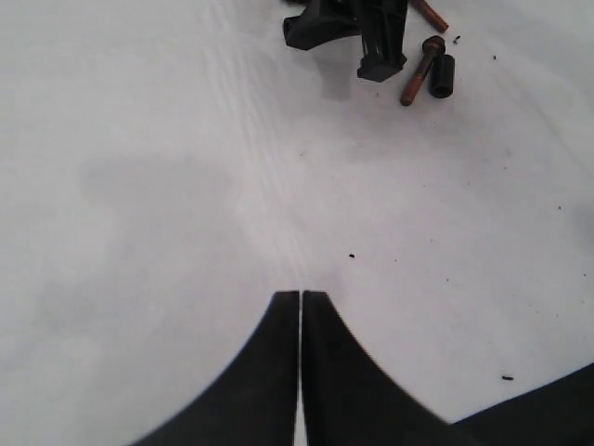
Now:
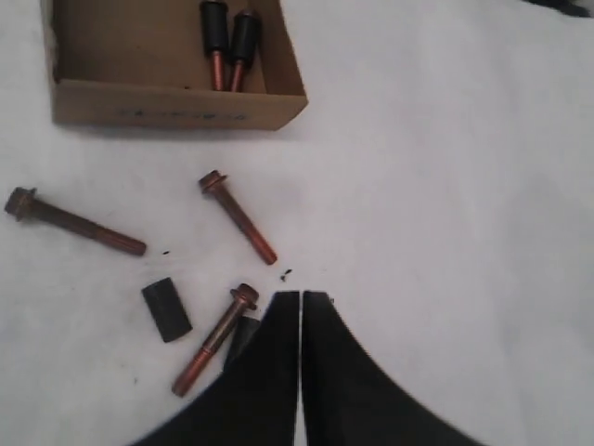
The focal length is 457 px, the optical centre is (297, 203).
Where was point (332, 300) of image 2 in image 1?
[496, 56]
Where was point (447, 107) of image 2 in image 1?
out of view
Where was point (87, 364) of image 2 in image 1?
[346, 84]
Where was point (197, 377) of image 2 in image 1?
[415, 96]
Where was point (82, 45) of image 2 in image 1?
out of view
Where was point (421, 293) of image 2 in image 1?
[565, 54]
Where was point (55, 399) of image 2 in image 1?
[334, 101]
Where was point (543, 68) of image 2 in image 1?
out of view
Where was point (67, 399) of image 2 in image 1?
[340, 101]
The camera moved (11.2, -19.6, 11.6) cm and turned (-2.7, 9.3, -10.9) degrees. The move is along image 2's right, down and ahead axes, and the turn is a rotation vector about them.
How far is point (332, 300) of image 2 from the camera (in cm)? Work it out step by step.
Same point in image 1: (496, 56)
Lens distortion: small
Without the rotation = (496, 56) rotated by (2.7, -9.3, 10.9) degrees = (440, 73)
Parallax in y = 73 − 300 = -227 px
Pixels from centre = 73 − 203 = -130 px
Depth = (focal length × move down − pixels from centre × move ahead) ÷ parallax = (457 × (-19.6) − (-130) × 11.6) ÷ (-227) = (-8957.2 − (-1508)) ÷ (-227) = -7449.2 ÷ (-227) = 32.8 cm
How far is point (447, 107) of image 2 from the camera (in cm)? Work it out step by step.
Same point in image 1: out of view, so can't triangulate
Depth ≈ 45.8 cm
